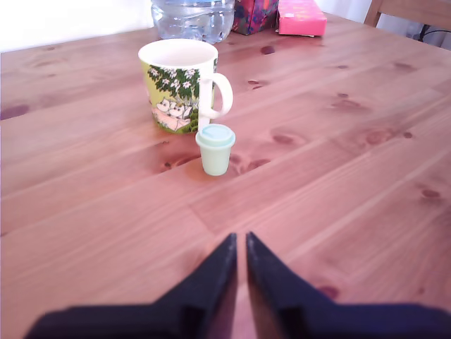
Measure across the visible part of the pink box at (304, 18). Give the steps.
Physical size ≈ 9.3 cm
Opposite edges: (278, 18), (326, 18)
Apparent size = 326 − 278 = 48 px
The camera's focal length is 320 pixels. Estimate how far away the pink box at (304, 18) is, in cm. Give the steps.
Depth = focal length × physical size ÷ apparent size = 320 × 9.3 ÷ 48 = 62.0 cm
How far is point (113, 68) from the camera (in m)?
0.495
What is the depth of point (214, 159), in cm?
29.4
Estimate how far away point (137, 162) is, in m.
0.321
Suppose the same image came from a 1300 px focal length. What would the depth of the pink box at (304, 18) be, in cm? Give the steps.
Depth = focal length × physical size ÷ apparent size = 1300 × 9.3 ÷ 48 = 251.9 cm
